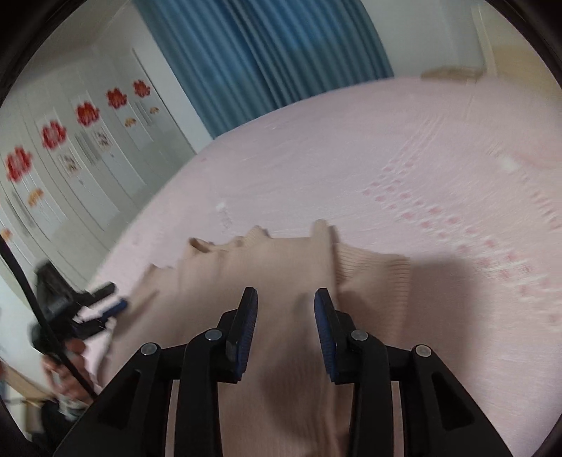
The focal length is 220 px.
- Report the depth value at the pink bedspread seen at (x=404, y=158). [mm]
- 286 mm.
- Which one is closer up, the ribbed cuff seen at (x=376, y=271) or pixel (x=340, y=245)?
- The ribbed cuff seen at (x=376, y=271), by the look of it.
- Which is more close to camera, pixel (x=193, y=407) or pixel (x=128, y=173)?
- That would be pixel (x=193, y=407).
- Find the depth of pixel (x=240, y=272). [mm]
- Pixel (x=240, y=272) sits about 245 mm away.
